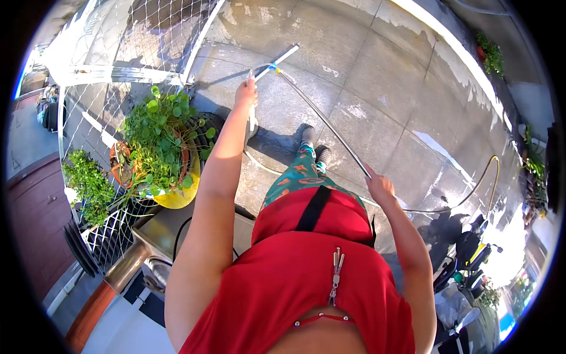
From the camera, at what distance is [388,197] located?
44.1 cm

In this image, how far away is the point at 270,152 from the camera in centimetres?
134.6

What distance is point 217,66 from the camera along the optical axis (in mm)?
1203

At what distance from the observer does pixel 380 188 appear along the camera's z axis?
1.550 feet

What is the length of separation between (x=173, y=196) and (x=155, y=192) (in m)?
0.276

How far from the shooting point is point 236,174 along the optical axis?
408mm

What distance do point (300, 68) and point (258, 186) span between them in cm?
94.6

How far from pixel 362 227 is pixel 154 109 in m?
0.846

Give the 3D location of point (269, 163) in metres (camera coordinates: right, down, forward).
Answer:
(-0.110, -0.030, 1.374)

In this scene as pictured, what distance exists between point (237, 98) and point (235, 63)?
98.4cm

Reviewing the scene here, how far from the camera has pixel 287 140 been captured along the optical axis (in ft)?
4.317

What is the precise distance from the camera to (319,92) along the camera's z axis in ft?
3.901

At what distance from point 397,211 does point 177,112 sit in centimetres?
89.2

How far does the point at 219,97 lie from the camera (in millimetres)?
1274

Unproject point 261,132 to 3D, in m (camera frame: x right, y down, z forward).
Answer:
(-0.162, -0.252, 1.302)

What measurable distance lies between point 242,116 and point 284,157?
0.960 m

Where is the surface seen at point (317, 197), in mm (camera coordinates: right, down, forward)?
(75, 66, 388)

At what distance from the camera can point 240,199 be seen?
1.495 metres
